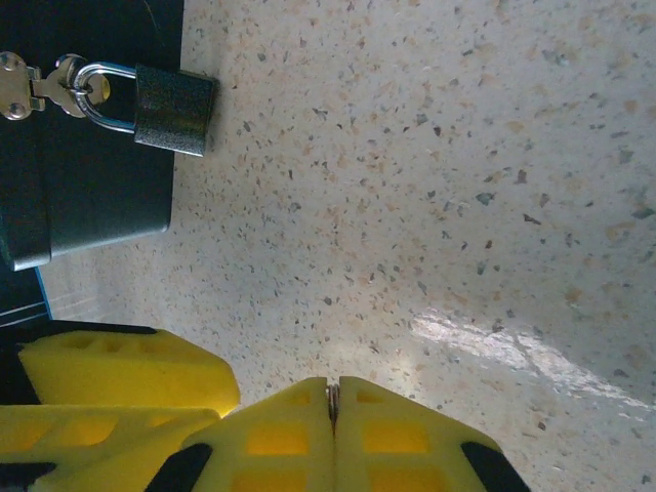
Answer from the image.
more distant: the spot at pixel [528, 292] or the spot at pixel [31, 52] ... The spot at pixel [31, 52]
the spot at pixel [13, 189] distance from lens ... 0.16m
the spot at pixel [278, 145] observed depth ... 0.15m
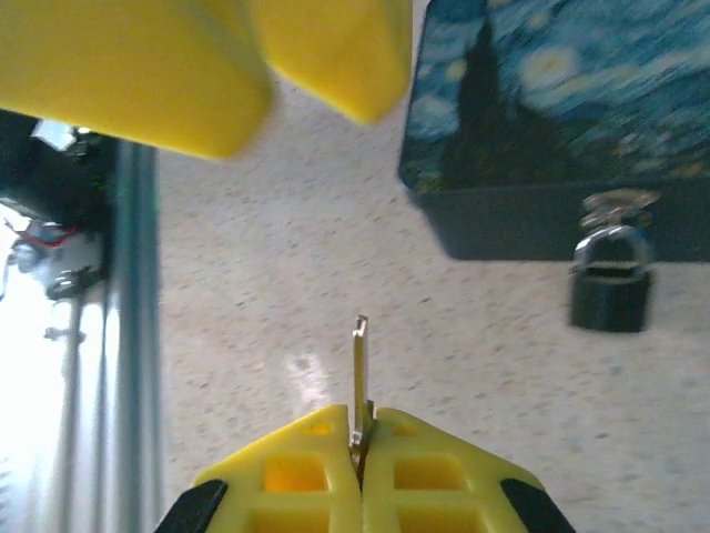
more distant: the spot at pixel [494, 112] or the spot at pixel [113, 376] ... The spot at pixel [113, 376]
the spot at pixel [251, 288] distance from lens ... 0.30m
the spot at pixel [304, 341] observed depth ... 0.27m
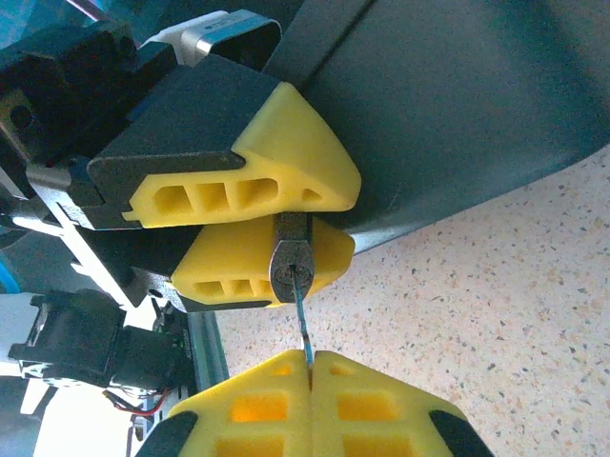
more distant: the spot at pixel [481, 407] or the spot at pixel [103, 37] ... The spot at pixel [481, 407]
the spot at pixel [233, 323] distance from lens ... 0.38m
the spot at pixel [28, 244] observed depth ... 0.62m
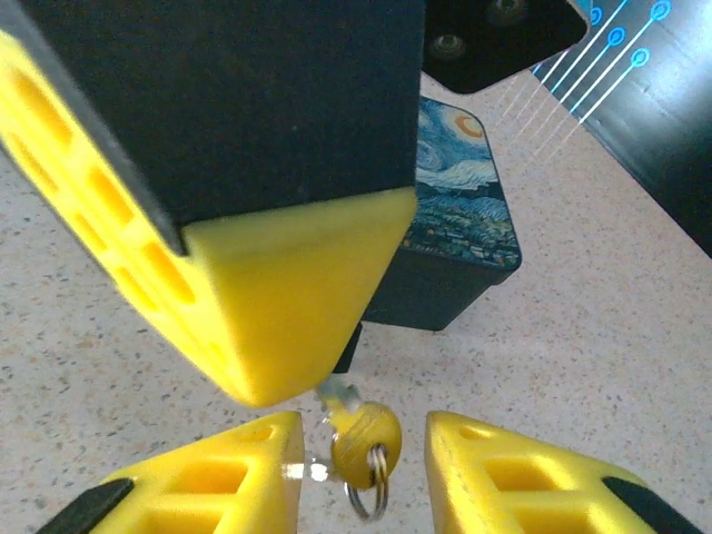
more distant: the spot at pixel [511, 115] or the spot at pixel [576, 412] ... The spot at pixel [511, 115]
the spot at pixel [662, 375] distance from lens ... 0.32m
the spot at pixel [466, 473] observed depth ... 0.06m
